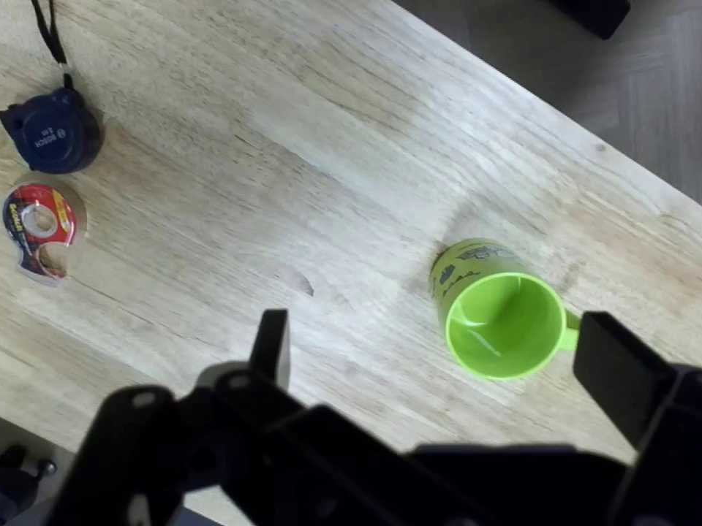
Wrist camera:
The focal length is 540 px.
Prompt: Checking: how far is the mug seen at x=504, y=325 from my camera right now? Measure in mm.
Response: Approx. 465 millimetres.

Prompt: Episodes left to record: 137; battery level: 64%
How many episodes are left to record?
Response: There are 137 episodes left to record.

Prompt: Give me the range from the camera to pixel x=22, y=452. Measure in mm.
Response: Approx. 1335 millimetres.

Prompt: How far is pixel x=560, y=172 from me, looking through this camera? Measure in mm.
Response: Approx. 450 millimetres.

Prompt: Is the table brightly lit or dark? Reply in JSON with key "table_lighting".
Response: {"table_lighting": "bright"}

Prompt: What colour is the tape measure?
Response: The tape measure is dark blue.

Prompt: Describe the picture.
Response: A gripper's dark jaws are over a light wooden table holding a green mug, a tape measure and a roll of tape in a dispenser.

Prompt: Pixel x=381, y=366 is how far from the camera? Measure in mm.
Response: Approx. 506 millimetres.

